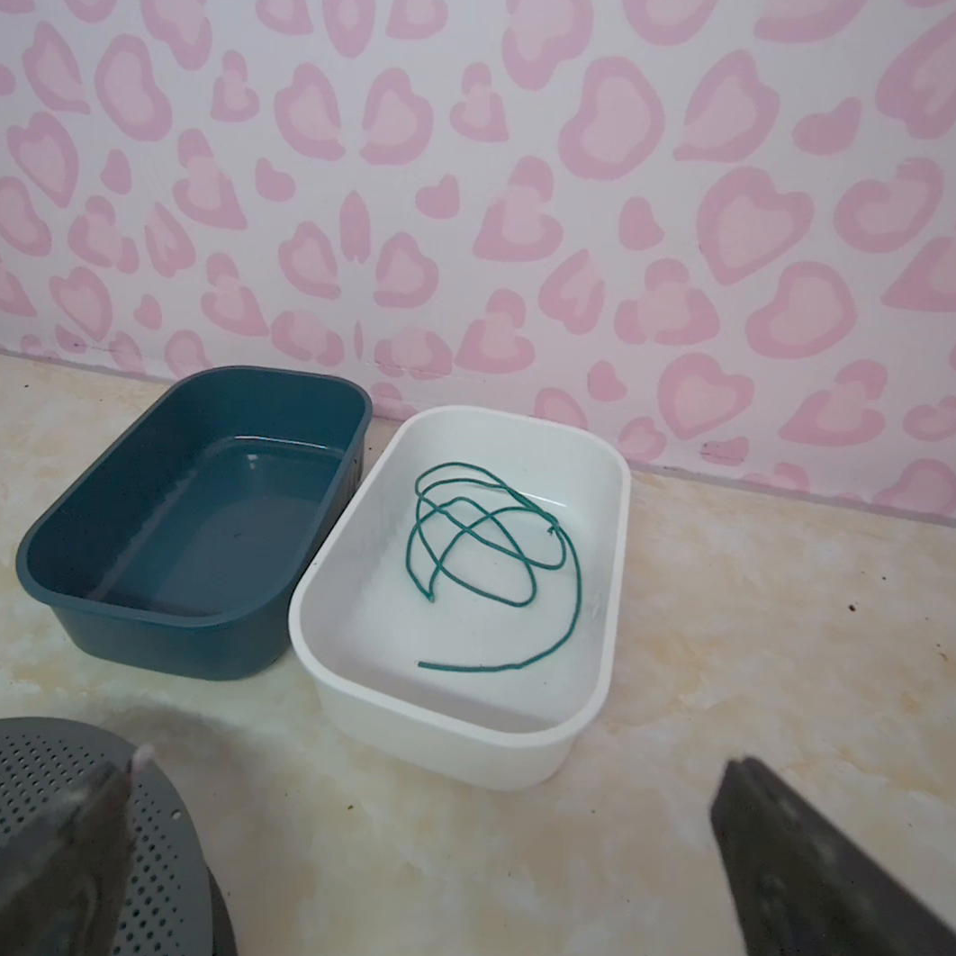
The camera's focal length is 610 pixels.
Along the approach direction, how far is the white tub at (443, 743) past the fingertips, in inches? Roughly 5.1 inches.
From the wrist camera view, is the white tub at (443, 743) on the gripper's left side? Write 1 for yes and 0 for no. 0
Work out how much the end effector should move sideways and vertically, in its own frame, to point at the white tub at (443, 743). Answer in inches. Right by 0.5 inches and down by 5.8 inches.
